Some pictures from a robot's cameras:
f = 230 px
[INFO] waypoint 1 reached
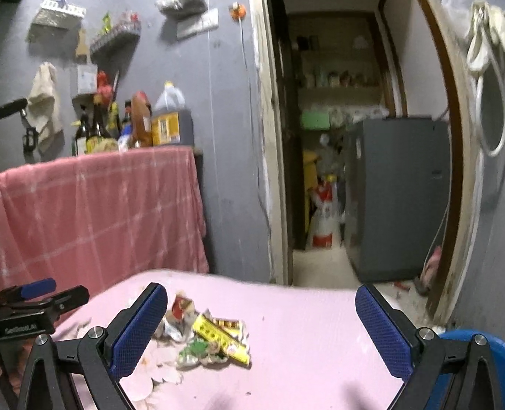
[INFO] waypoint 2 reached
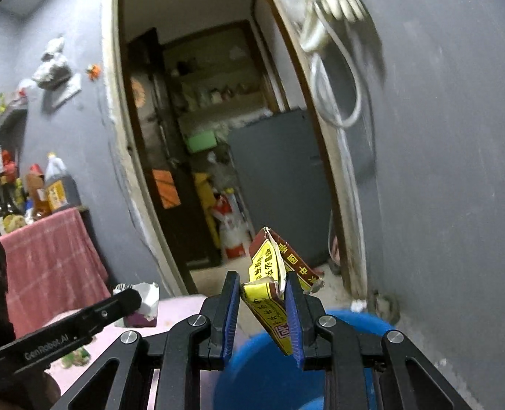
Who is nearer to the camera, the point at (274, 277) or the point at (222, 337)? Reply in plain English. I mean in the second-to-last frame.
From the camera's viewpoint, the closer of the point at (274, 277) and the point at (222, 337) is the point at (222, 337).
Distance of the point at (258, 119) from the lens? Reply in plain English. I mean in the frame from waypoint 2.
Looking through the camera, the point at (258, 119) is about 1.035 m away.
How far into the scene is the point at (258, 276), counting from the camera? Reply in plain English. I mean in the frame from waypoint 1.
The depth of the point at (258, 276) is 0.777 m.
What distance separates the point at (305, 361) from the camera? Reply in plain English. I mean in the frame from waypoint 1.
The range from the camera to the point at (305, 361) is 0.177 m.
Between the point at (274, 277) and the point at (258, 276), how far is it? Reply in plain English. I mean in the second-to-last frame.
The distance of the point at (258, 276) from the point at (274, 277) is about 0.058 m.
